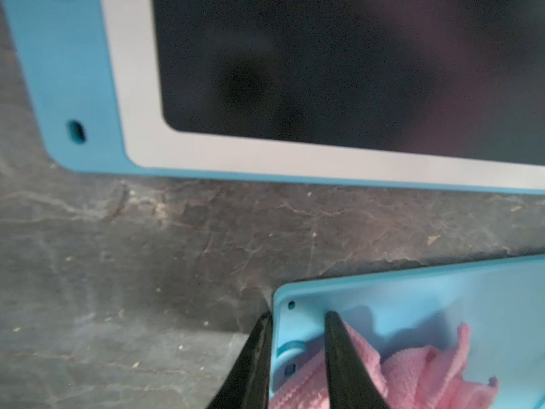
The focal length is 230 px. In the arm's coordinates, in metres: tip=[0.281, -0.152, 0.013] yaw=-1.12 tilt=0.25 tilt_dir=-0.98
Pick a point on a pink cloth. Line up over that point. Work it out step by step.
Pink cloth: pixel (407, 379)
Where the gripper would land: (295, 329)
Offset right in the image ≈ 0.052 m
Offset up in the image ≈ -0.034 m
Image right, in the arm's axes = (cos(yaw), sin(yaw)) = (cos(-1.12), sin(-1.12)) = (0.436, -0.900)
Image up, in the arm's axes = (-sin(yaw), cos(yaw)) = (0.900, 0.436)
Move = offset right × image right + offset up × image up = 0.052 × (0.436, -0.900) + (-0.034) × (0.900, 0.436) = (-0.008, -0.062) m
Target = tip + move = (0.281, -0.152) + (-0.008, -0.062) = (0.273, -0.214) m
Distance to move = √((-0.008)² + (-0.062)²) = 0.063 m
Lined up before moving (within 0.02 m)? 0.063 ≥ 0.02, so no
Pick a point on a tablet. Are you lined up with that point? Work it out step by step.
Tablet: pixel (437, 94)
Where the gripper would land: (295, 329)
Offset right in the image ≈ 0.044 m
Offset up in the image ≈ 0.084 m
Image right, in the arm's axes = (cos(yaw), sin(yaw)) = (cos(-1.12), sin(-1.12)) = (0.436, -0.900)
Image up, in the arm's axes = (-sin(yaw), cos(yaw)) = (0.900, 0.436)
Move = offset right × image right + offset up × image up = 0.044 × (0.436, -0.900) + 0.084 × (0.900, 0.436) = (0.095, -0.003) m
Target = tip + move = (0.281, -0.152) + (0.095, -0.003) = (0.376, -0.155) m
Distance to move = √(0.095² + (-0.003)²) = 0.095 m
Lined up (within 0.02 m)? 0.095 ≥ 0.02, so no
